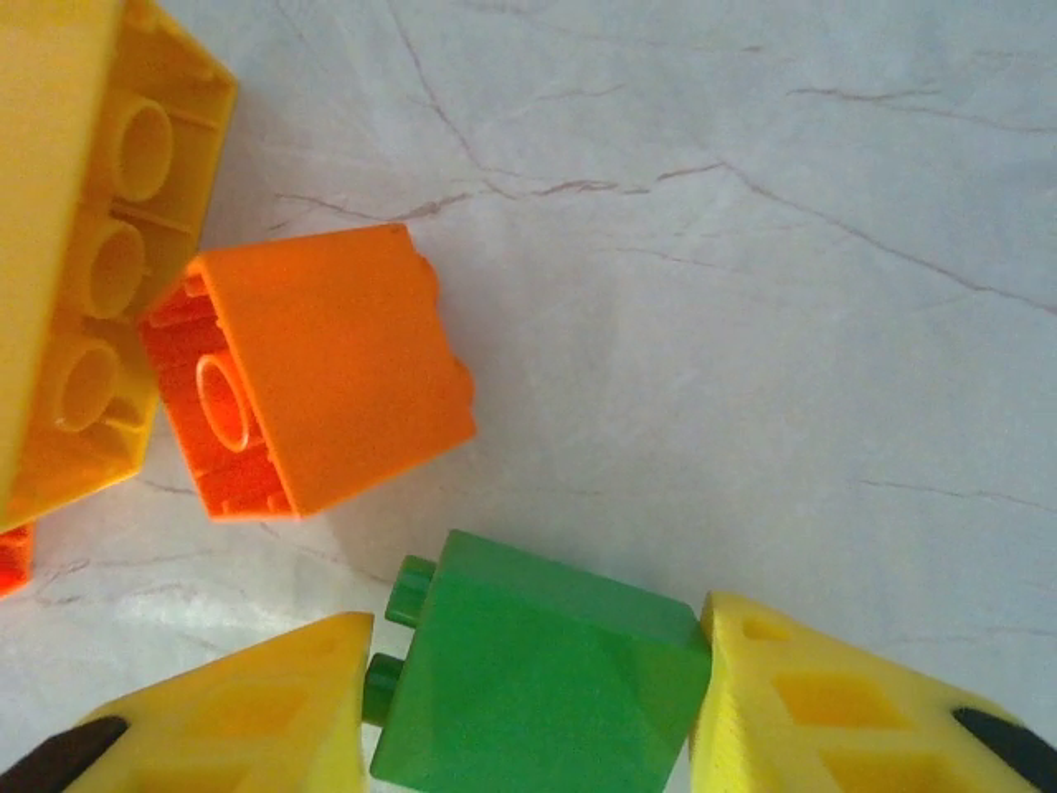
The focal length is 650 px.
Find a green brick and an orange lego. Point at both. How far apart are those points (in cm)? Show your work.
Green brick: at (549, 678), depth ≈ 8.0 cm
Orange lego: at (314, 380), depth ≈ 7.6 cm
Offset in the image plane ≈ 4.6 cm
Depth offset = 8.0 - 7.6 = 0.4 cm
Straight-line distance = √(offset in the image plane² + depth offset²) = √(4.6² + 0.4²) = 4.6 cm
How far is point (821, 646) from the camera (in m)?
0.076
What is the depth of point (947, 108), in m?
0.098
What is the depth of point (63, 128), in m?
0.068
